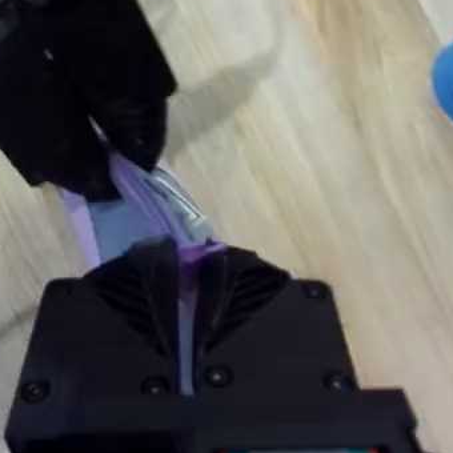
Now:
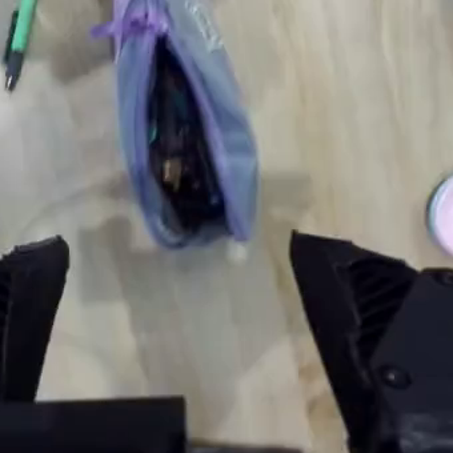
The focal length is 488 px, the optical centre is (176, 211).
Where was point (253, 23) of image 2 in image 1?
[230, 190]
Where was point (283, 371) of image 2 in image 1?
out of view
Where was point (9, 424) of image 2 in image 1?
on the gripper
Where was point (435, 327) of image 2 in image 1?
on the gripper
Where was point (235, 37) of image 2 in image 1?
[211, 210]
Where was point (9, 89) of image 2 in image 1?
out of view
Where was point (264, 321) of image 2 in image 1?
out of view
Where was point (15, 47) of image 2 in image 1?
out of view
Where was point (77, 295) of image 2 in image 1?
out of view
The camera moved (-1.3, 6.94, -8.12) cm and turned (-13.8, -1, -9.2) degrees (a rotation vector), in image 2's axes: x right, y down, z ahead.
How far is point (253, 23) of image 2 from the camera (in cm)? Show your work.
Same point in image 1: (230, 190)
Lens distortion: small
With the camera's turn undone = (230, 190) rotated by (13.8, 1, 9.2) degrees = (253, 79)
Disparity in y = 79 - 23 = 56 px
Pixels from centre = 79 - 211 = -132 px
Depth = (focal length · move down - pixels from centre · move ahead) / disparity = (488 · 6.94 - (-132) · (-8.12)) / 56 = (3386.72 - 1071.84) / 56 = 2314.88 / 56 = 41.3 cm
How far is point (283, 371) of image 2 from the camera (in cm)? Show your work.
Same point in image 1: out of view, so can't triangulate
Depth by eye ≈ 44.8 cm
